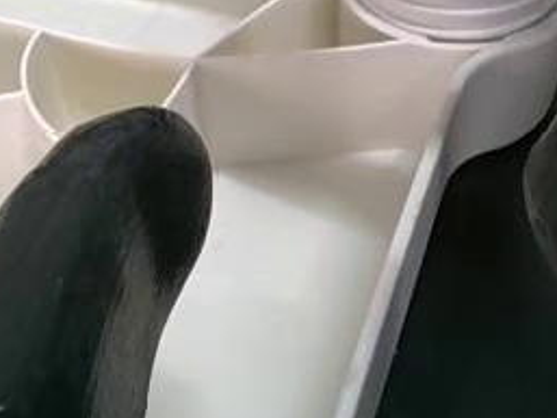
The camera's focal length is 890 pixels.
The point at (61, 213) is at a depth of 0.072 metres.
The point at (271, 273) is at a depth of 0.160 metres.
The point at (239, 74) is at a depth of 0.154 metres.
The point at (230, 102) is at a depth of 0.159 metres.
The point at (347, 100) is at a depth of 0.161 metres.
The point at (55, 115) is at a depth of 0.153 metres.
